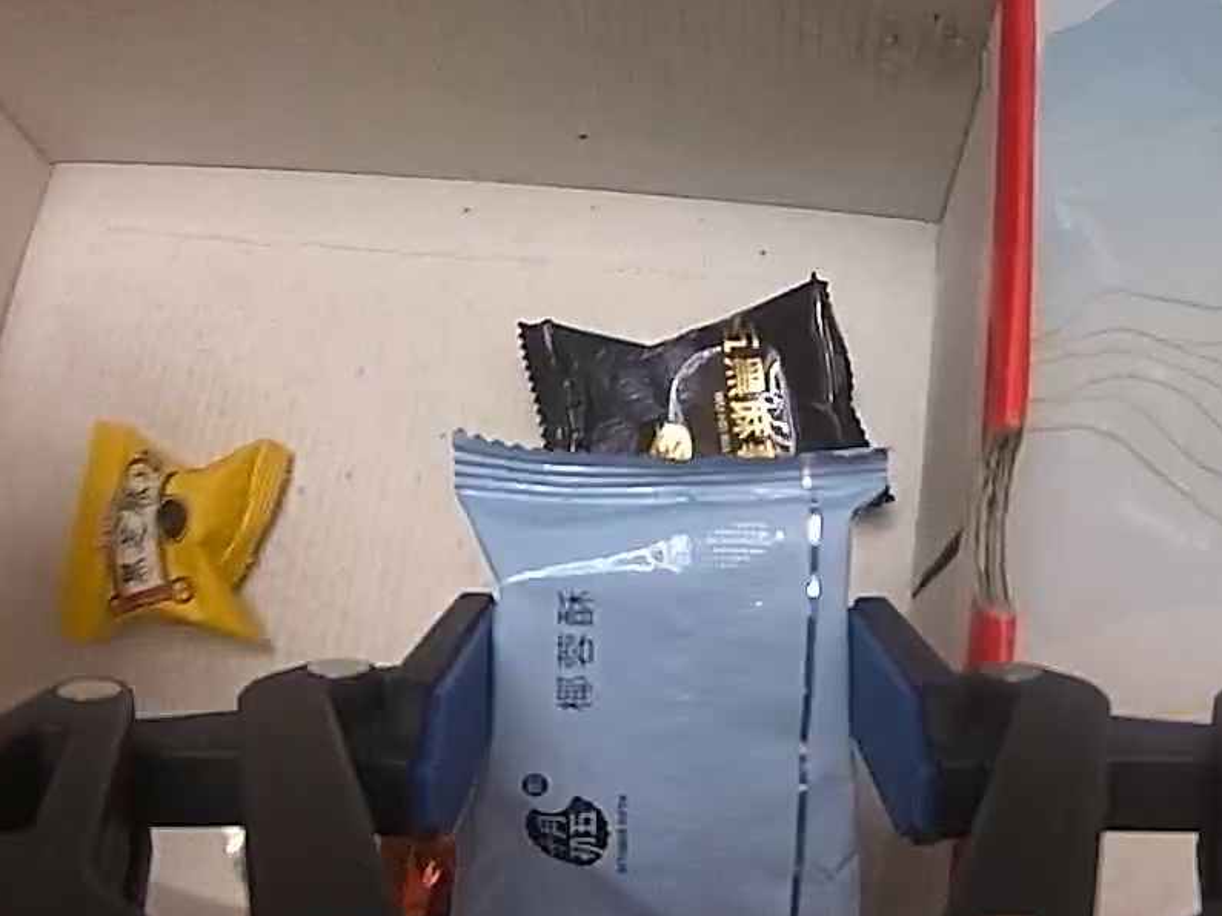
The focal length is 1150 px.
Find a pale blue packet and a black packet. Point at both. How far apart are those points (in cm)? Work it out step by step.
Pale blue packet: pixel (670, 755), depth ≈ 13.3 cm
Black packet: pixel (764, 380), depth ≈ 25.7 cm
Gap in the image plane ≈ 4.7 cm
Depth gap = 25.7 - 13.3 = 12.4 cm
Straight-line distance = √(gap in the image plane² + depth gap²) = √(4.7² + 12.4²) = 13.3 cm
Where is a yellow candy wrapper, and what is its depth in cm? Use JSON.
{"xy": [166, 540], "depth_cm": 25.7}
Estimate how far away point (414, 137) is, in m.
0.294
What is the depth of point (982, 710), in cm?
10.0
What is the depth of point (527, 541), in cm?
13.9
